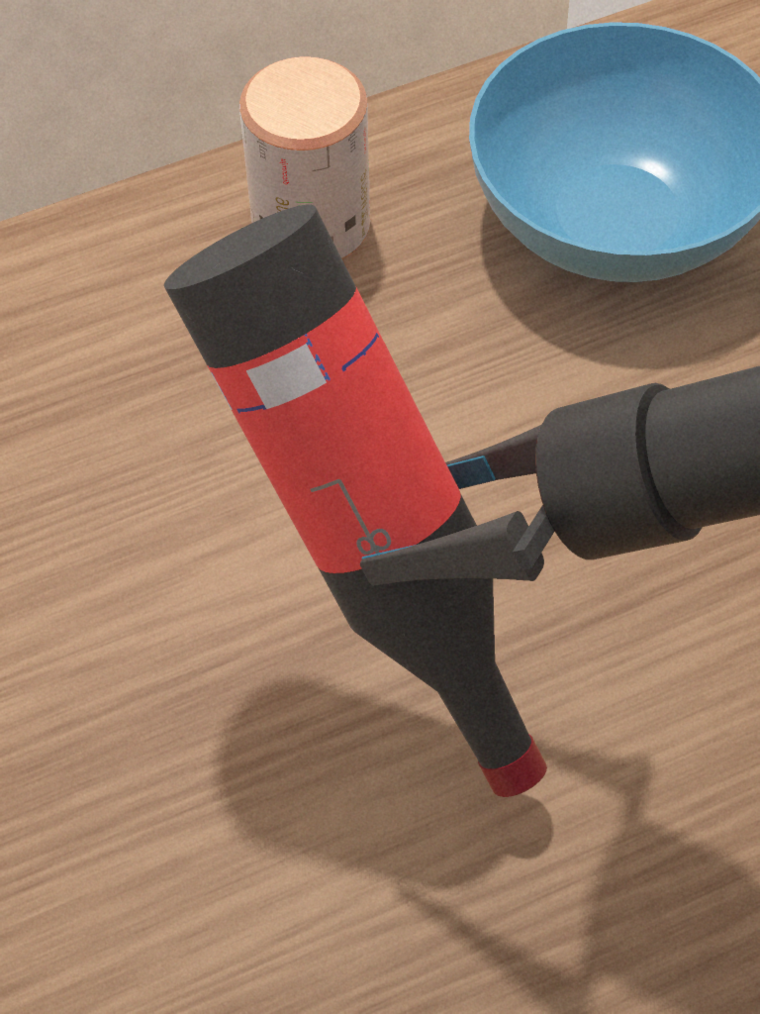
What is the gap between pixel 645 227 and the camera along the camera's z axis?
113.8 centimetres

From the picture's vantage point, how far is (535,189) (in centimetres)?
115.2

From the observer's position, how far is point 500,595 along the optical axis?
3.285 ft

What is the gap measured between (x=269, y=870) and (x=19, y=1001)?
13.6cm

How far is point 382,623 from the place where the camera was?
843mm

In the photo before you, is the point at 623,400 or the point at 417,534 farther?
the point at 417,534

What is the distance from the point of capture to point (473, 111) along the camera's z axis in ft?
3.614

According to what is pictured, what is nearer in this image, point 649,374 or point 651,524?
point 651,524

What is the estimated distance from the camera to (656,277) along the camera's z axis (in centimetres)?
107.3

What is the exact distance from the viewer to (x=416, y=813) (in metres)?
0.932

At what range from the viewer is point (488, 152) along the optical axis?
44.30 inches

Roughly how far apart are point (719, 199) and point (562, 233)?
10.0 cm

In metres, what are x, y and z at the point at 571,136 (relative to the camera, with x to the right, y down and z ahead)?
(0.122, -0.237, 1.168)

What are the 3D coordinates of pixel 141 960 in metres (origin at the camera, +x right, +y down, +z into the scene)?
(-0.117, 0.221, 0.893)

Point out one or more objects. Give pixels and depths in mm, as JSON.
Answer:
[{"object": "bottle", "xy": [351, 461], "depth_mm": 810}, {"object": "bowl", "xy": [620, 150], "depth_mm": 1171}]

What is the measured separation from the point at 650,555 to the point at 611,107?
12.67 inches

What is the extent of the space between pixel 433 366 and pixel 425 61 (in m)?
0.570

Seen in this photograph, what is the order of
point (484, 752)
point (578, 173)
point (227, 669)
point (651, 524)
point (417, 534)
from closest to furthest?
point (651, 524) → point (417, 534) → point (484, 752) → point (227, 669) → point (578, 173)
